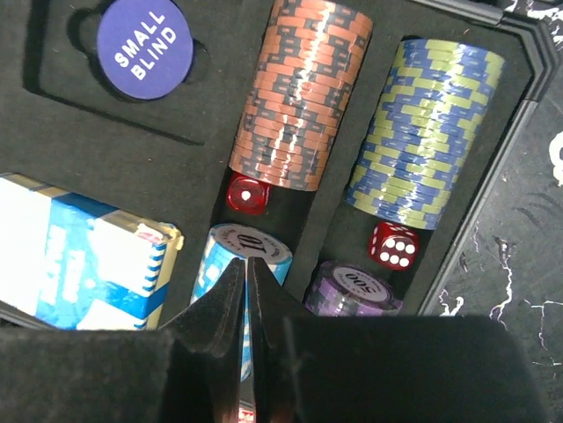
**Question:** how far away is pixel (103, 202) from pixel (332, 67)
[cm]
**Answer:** 12cm

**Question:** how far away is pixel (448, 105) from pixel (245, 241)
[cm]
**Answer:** 10cm

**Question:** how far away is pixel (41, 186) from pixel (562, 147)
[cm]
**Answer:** 26cm

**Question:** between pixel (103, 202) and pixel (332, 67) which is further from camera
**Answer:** Pixel (103, 202)

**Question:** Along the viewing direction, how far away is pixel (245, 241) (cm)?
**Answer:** 17cm

